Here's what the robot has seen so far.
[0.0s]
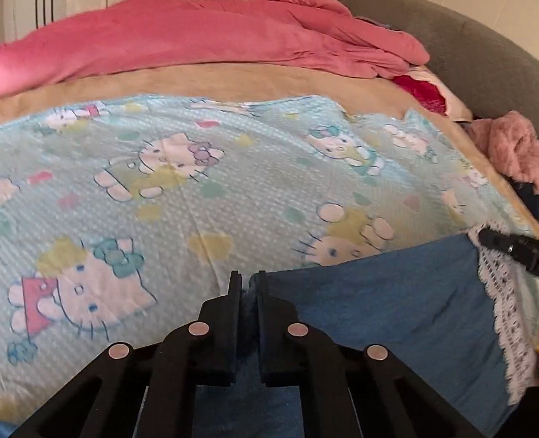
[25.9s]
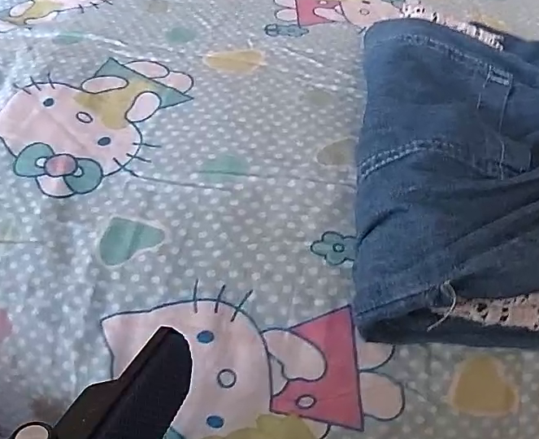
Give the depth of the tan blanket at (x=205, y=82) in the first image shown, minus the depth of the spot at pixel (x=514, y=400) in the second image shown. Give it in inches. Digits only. 9.0
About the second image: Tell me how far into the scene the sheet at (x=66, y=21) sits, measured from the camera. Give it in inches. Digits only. 13.0
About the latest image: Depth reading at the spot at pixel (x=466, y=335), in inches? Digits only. 7.5
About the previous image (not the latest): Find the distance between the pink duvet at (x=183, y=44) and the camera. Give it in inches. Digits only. 17.6
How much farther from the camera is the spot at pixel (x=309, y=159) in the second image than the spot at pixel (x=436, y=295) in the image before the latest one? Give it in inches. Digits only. 3.4
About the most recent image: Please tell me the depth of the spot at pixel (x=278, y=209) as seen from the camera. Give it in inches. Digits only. 9.1
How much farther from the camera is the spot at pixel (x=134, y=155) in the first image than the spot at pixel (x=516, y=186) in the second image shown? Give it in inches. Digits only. 2.5
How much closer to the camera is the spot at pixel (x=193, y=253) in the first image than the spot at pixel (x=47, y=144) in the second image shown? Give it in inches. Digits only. 2.5
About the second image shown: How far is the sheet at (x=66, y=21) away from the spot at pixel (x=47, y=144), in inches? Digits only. 5.4
